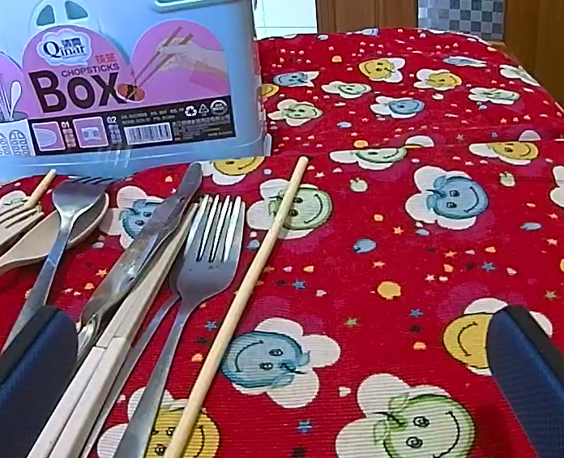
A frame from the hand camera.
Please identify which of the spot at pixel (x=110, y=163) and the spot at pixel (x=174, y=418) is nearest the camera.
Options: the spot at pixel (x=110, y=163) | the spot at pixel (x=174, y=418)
the spot at pixel (x=174, y=418)
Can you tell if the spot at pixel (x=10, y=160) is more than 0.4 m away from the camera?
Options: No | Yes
No
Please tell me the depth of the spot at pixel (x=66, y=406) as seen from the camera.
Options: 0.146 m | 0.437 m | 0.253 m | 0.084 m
0.146 m
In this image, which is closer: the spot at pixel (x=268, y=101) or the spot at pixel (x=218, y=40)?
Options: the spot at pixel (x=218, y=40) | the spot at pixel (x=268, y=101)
the spot at pixel (x=218, y=40)
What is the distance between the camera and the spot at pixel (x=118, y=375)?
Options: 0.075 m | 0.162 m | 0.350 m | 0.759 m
0.162 m
